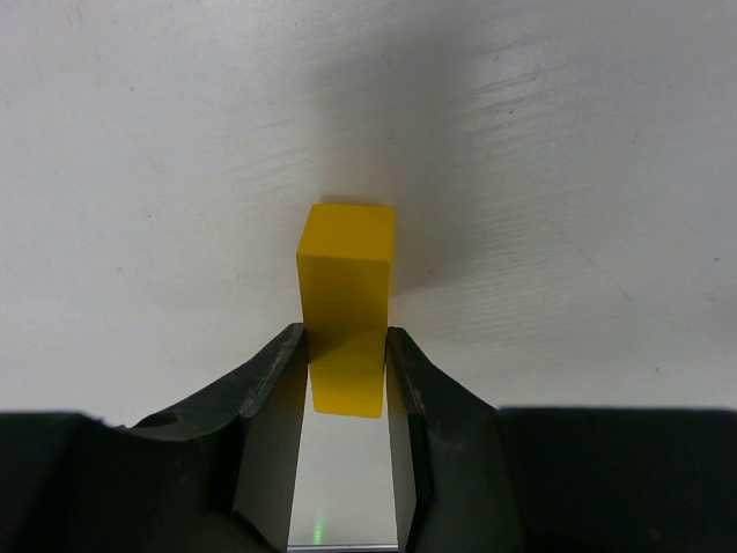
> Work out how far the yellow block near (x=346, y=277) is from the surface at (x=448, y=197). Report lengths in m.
That's roughly 0.039 meters.
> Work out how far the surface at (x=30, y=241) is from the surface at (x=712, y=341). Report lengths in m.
That's roughly 0.247 meters.
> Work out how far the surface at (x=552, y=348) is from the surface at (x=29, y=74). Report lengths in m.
That's roughly 0.187 meters.
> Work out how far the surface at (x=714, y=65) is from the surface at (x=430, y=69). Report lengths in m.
That's roughly 0.065 meters.
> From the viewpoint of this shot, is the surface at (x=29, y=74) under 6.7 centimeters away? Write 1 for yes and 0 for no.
0
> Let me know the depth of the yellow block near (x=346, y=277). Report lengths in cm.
Looks like 12.1 centimeters.
